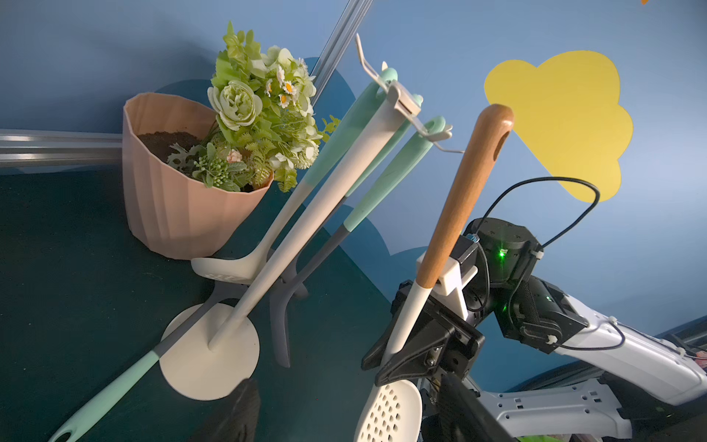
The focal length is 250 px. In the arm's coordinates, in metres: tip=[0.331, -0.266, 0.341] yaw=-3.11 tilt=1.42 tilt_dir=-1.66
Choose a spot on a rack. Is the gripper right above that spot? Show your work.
Rack: pixel (199, 371)
Spot straight below the gripper: below the picture
Offset right in the picture ≈ -0.019 m
Offset up in the picture ≈ 0.124 m
Picture right, in the arm's axes = (cos(yaw), sin(yaw)) = (cos(-3.11), sin(-3.11)) = (-1.000, -0.032)
Picture up, in the arm's axes = (-sin(yaw), cos(yaw)) = (0.032, -1.000)
Move = offset right × picture right + offset up × picture up = -0.019 × (-1.000, -0.032) + 0.124 × (0.032, -1.000) = (0.023, -0.123) m
Goal = tip + move = (0.331, -0.266) + (0.023, -0.123) = (0.354, -0.389) m
Length of the move = √(0.023² + (-0.123)²) = 0.125 m
Lined up (within 0.02 m)? 0.125 ≥ 0.02, so no
